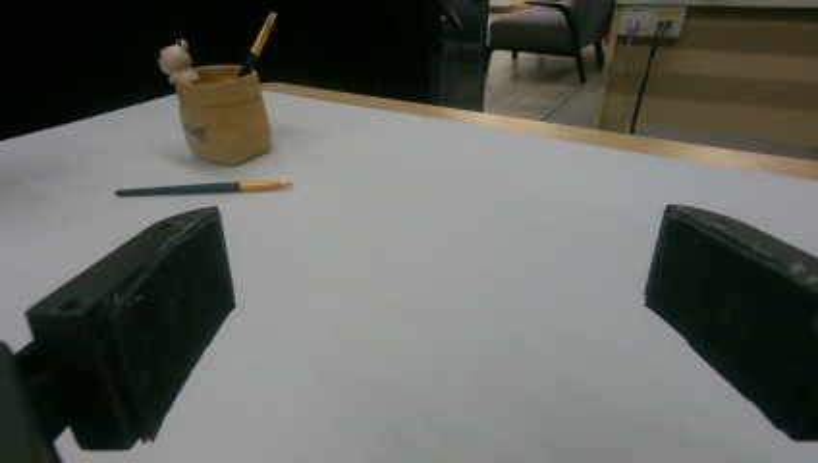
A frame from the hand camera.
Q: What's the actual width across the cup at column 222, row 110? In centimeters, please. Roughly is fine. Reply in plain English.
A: The cup at column 222, row 110 is approximately 8 cm in width.
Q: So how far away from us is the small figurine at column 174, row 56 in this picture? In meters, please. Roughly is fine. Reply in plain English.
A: Seen from the camera, the small figurine at column 174, row 56 lies at a depth of 0.36 m.
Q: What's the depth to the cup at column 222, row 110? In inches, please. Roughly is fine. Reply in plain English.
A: In this image, the depth of the cup at column 222, row 110 is roughly 14 in.
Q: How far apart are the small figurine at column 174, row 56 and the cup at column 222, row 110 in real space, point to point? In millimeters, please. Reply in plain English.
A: A straight line from the small figurine at column 174, row 56 to the cup at column 222, row 110 would be 62 mm long.
